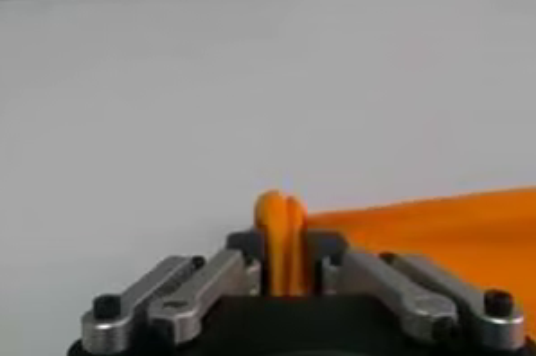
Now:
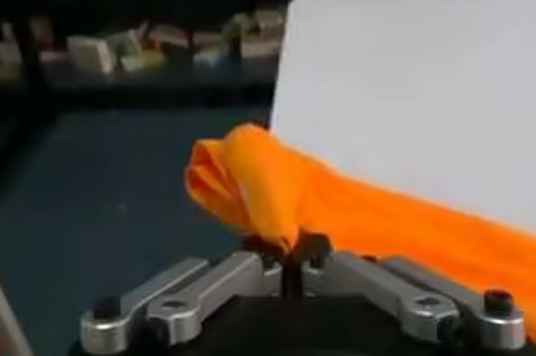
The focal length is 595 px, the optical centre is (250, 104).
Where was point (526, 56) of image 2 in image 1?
[191, 106]
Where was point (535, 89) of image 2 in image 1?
[176, 168]
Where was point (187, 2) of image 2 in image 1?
out of view
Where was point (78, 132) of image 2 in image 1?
out of view
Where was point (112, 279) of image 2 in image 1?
out of view
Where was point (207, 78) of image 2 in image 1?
out of view
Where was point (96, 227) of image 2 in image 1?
out of view
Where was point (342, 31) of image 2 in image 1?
out of view
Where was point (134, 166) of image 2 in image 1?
out of view
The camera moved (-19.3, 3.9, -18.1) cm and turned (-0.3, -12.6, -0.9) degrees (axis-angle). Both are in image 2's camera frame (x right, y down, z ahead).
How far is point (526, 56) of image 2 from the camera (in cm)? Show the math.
Match in image 1: (191, 106)
Lens distortion: small
With the camera's turn undone = (191, 106) rotated by (0.3, 12.6, 0.9) degrees = (322, 103)
Shift in x = 322 - 526 = -204 px
Pixels from centre = 322 - 250 = 72 px
Depth = (focal length * move right - pixels from centre * move ahead) / shift = (595 * (-19.3) - 72 * (-18.1)) / (-204) = (-11483.5 - (-1303.2)) / (-204) = -10180.3 / (-204) = 49.9 cm
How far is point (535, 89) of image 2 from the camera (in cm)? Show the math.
Match in image 1: (176, 168)
Lens distortion: small
With the camera's turn undone = (176, 168) rotated by (0.3, 12.6, 0.9) degrees = (306, 165)
Shift in x = 306 - 535 = -229 px
Pixels from centre = 306 - 250 = 56 px
Depth = (focal length * move right - pixels from centre * move ahead) / shift = (595 * (-19.3) - 56 * (-18.1)) / (-229) = (-11483.5 - (-1013.6)) / (-229) = -10469.9 / (-229) = 45.7 cm
